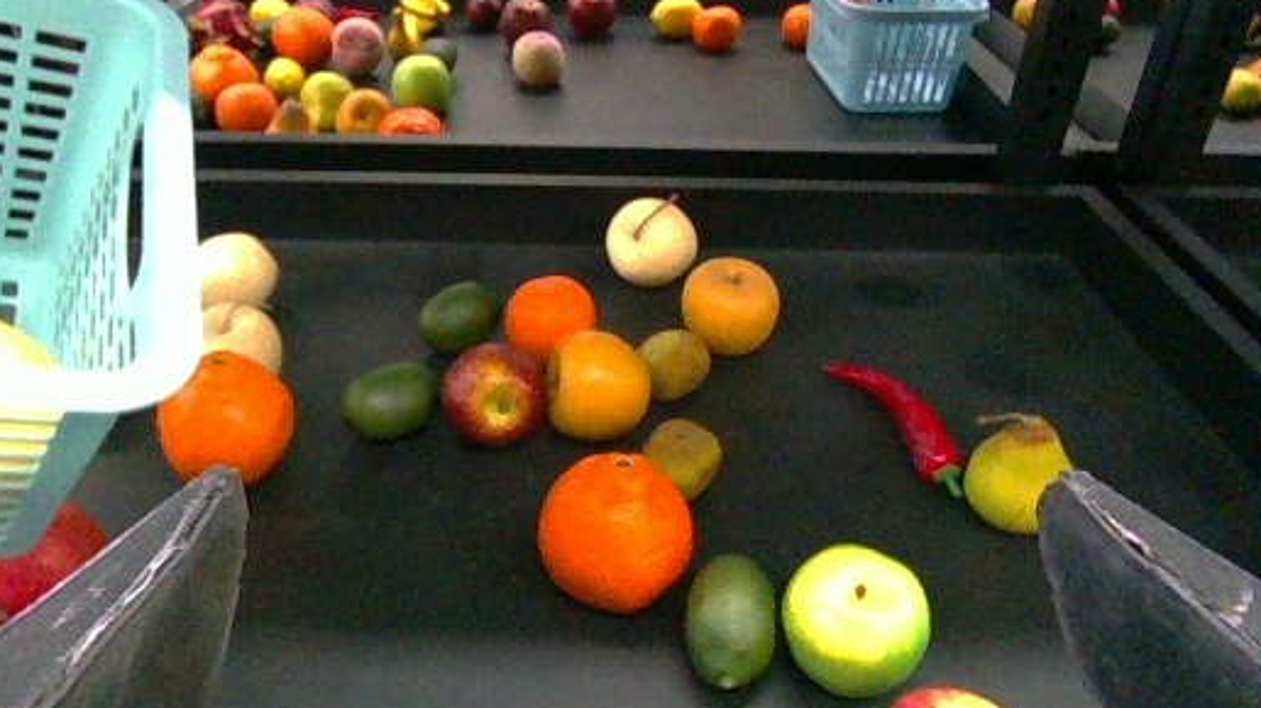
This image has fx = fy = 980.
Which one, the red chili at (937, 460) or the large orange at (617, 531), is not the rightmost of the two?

the large orange

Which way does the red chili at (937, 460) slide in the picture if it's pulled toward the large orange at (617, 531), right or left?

left

